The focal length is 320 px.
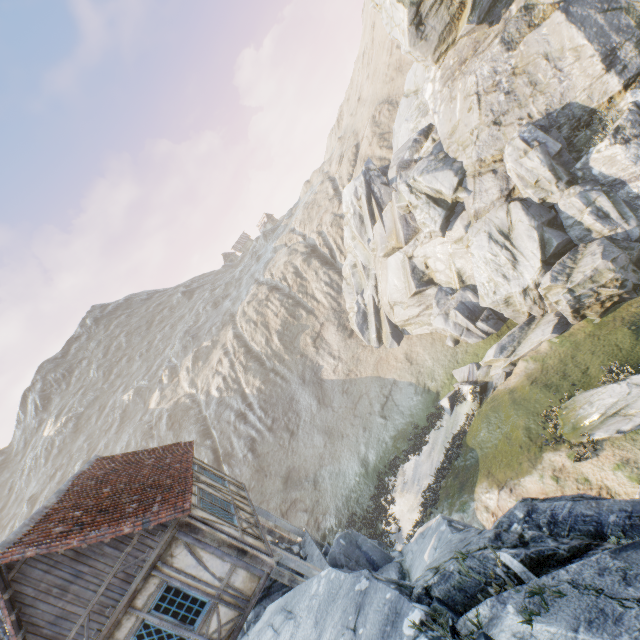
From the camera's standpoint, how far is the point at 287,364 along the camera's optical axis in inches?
1496

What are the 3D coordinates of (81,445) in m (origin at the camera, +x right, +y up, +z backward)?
(-45.58, -23.98, -61.16)

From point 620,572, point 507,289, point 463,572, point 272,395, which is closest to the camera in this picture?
point 620,572

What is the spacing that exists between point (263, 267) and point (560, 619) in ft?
191

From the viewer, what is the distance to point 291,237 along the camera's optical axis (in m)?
56.1

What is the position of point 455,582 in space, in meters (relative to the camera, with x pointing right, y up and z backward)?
(2.16, -4.18, -5.09)

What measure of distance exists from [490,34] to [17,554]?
30185 millimetres

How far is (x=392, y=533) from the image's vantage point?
735 inches

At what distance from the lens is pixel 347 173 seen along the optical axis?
46.9 meters

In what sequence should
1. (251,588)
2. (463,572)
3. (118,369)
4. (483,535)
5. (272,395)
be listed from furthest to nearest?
1. (118,369)
2. (272,395)
3. (251,588)
4. (483,535)
5. (463,572)

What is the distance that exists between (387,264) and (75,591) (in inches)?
1047

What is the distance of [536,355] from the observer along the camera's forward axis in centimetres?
1672

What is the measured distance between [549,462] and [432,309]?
559 inches

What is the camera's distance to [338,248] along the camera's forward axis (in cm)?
4025

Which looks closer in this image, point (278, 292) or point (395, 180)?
point (395, 180)

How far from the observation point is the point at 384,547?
14109 mm

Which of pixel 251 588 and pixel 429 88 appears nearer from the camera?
pixel 251 588

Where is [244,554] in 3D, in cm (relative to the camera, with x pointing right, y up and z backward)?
(-206, -641, -875)

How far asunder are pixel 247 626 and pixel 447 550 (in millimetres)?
8844

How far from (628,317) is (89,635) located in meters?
20.9

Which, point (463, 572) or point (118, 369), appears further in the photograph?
point (118, 369)

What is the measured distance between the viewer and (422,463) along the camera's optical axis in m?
20.0

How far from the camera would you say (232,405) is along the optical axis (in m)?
39.6
